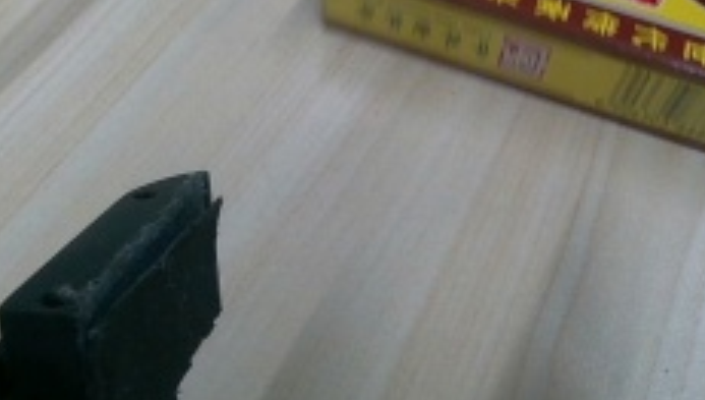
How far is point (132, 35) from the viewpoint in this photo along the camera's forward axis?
0.546ft

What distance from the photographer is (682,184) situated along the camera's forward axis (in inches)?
5.80

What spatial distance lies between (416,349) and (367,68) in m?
0.07

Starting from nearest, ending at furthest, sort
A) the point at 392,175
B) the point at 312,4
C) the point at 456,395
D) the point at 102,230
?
1. the point at 102,230
2. the point at 456,395
3. the point at 392,175
4. the point at 312,4

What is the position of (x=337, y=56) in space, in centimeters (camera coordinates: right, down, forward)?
(-0.3, -3.6, 16.4)

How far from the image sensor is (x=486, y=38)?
150mm

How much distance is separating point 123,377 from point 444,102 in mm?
106

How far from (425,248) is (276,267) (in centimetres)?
3.1

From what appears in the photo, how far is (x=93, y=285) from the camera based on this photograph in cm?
6.9

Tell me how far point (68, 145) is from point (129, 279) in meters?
0.09

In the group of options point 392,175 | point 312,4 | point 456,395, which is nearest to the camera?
point 456,395

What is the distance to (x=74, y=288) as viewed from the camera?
0.07 meters

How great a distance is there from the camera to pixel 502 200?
0.477 ft

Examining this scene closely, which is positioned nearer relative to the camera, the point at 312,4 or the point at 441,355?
the point at 441,355

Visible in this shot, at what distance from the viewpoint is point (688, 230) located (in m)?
0.14

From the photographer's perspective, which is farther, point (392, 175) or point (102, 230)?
point (392, 175)

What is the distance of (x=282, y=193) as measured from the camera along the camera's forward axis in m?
0.15

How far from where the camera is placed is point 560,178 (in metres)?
0.15

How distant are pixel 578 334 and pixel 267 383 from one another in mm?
62

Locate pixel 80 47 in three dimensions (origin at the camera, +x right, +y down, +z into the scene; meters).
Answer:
(-0.065, -0.037, 0.164)

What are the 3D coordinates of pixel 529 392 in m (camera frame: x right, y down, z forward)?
(0.034, 0.037, 0.126)

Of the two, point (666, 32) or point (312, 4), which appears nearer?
point (666, 32)
